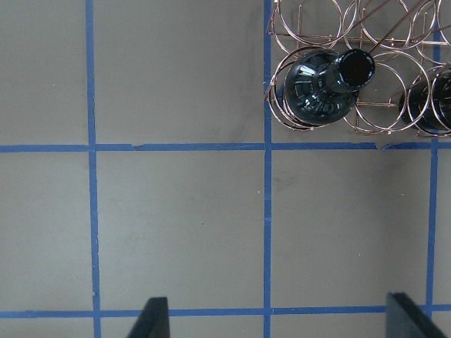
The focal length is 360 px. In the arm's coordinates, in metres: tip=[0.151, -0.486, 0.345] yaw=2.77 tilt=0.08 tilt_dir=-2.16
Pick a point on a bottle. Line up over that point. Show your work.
Bottle: at (324, 81)
Going straight down, the gripper lands at: (253, 208)
Gap right in the image ≈ 0.055 m
Gap up in the image ≈ 0.130 m
Image right, in the arm's axes = (cos(yaw), sin(yaw)) = (cos(2.77), sin(2.77)) = (-0.932, 0.363)
Image up, in the arm's axes = (-sin(yaw), cos(yaw)) = (-0.363, -0.932)
Move = gap right × image right + gap up × image up = 0.055 × (-0.932, 0.363) + 0.130 × (-0.363, -0.932) = (-0.098, -0.101) m
New position = tip + move = (0.151, -0.486) + (-0.098, -0.101) = (0.053, -0.587) m
Distance to move = √((-0.098)² + (-0.101)²) = 0.141 m
Lined up before moving (within 0.02 m)? 0.141 ≥ 0.02, so no
